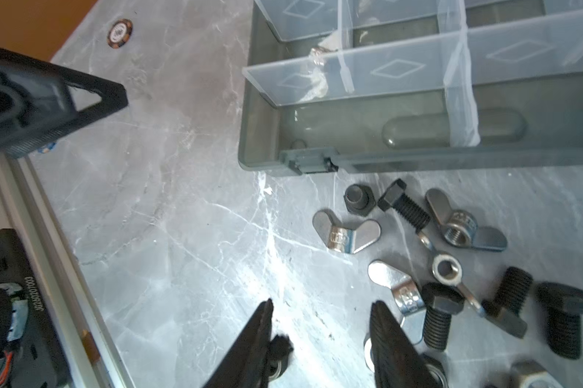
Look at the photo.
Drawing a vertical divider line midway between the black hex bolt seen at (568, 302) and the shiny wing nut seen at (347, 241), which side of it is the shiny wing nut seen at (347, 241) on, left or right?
left
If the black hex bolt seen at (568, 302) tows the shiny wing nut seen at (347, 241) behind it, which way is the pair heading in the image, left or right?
right
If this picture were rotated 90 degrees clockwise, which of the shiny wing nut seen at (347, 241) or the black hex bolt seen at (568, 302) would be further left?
the black hex bolt
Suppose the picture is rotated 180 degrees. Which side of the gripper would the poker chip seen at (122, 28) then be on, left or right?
right
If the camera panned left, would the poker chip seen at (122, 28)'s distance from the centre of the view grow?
no
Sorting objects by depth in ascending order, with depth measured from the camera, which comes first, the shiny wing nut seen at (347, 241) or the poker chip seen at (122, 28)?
the shiny wing nut
